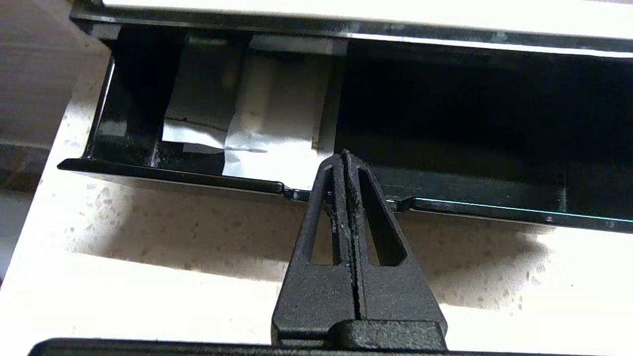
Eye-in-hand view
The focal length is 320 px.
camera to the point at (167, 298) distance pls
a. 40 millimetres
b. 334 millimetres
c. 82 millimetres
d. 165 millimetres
d

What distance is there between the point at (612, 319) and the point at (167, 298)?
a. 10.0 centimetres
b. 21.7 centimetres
b

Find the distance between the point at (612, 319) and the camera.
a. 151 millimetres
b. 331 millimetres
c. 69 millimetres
a

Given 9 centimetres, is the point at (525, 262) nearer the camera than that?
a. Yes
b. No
b

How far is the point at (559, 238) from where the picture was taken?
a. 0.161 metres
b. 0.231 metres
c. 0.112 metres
a

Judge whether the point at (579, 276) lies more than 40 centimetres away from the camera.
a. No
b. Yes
a

